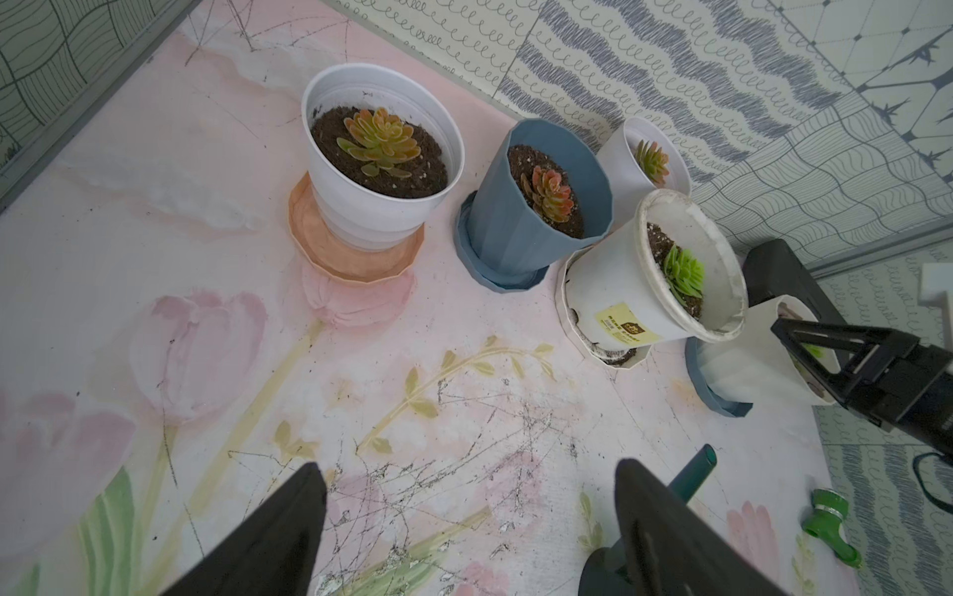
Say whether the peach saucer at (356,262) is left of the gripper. yes
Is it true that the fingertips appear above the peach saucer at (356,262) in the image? No.
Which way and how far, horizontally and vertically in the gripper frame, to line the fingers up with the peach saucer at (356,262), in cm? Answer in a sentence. You'd move 11.6 cm to the left and 4.3 cm down.
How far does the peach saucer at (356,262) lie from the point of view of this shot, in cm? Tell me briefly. Around 34.2 cm.
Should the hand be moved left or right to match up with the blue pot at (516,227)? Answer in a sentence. It's right for the blue pot at (516,227).
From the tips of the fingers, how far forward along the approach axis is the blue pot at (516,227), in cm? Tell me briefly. Roughly 24.8 cm.
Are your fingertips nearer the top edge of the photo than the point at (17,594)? Yes.
